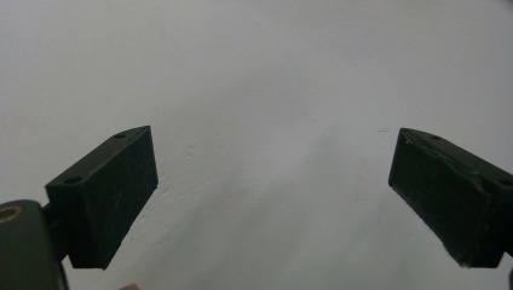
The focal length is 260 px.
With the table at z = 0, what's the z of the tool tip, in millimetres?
around 31 mm
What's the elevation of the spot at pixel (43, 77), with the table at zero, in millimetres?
around 0 mm
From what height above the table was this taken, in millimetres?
around 132 mm
